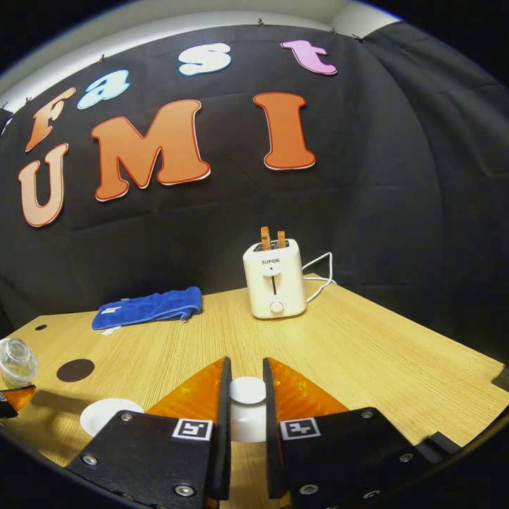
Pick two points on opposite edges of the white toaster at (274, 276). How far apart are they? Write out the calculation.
Physical size ≈ 11.0 cm
Opposite edges: (246, 281), (302, 273)
Apparent size = √((302 - 246)² + (281 - 273)²) = 57 px
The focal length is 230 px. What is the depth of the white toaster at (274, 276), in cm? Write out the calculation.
Depth = focal length × physical size / apparent size = 230 × 11.0 / 57 = 44.4 cm
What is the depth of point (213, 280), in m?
0.661
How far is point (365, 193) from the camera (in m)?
0.590
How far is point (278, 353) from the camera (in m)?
0.320
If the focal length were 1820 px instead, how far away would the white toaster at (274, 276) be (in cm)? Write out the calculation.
Depth = focal length × physical size / apparent size = 1820 × 11.0 / 57 = 351.2 cm
